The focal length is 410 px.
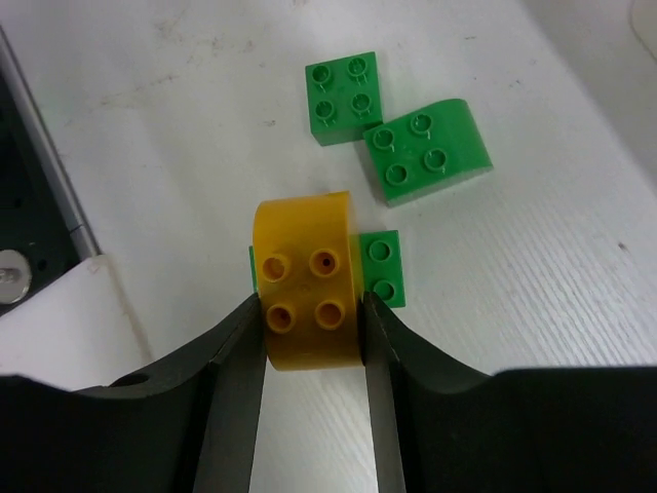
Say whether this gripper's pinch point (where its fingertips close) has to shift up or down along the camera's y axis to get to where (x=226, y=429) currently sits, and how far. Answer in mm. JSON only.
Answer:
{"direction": "down", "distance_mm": 18}

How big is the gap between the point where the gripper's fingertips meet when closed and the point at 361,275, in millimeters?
20

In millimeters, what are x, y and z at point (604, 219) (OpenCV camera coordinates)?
(111, -12, 164)

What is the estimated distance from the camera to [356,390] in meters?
0.182

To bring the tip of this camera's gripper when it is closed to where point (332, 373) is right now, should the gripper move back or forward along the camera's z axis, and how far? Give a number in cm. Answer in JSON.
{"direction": "forward", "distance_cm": 3.6}

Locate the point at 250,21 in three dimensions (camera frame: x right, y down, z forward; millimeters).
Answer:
(-41, -117, 207)

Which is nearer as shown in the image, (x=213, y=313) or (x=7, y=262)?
(x=213, y=313)

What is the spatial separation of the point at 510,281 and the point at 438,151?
63 mm

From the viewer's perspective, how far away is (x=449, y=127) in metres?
0.162

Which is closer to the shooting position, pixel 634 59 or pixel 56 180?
pixel 634 59

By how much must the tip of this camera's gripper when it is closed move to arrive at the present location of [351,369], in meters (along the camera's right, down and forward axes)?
(0.015, 0.035, 0.035)

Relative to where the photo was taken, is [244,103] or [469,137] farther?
[244,103]

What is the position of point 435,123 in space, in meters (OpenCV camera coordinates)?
(0.042, -0.050, 0.162)

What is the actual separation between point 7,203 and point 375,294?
0.219 metres

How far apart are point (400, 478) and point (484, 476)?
0.116 feet

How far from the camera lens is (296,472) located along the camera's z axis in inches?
7.34

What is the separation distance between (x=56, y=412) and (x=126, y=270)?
7.65 inches

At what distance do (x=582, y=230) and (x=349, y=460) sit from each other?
141 mm

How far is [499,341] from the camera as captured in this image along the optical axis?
0.170 meters

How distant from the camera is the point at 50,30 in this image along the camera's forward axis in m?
0.237

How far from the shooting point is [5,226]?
22.5 centimetres

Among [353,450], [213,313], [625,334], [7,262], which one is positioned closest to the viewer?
[625,334]

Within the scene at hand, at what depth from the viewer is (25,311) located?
22.6cm

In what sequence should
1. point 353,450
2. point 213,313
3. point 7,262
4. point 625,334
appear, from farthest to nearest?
point 7,262
point 213,313
point 353,450
point 625,334

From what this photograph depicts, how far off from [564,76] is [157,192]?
0.200 meters

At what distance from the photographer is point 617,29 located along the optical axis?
16.7cm

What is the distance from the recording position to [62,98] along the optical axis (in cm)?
23.2
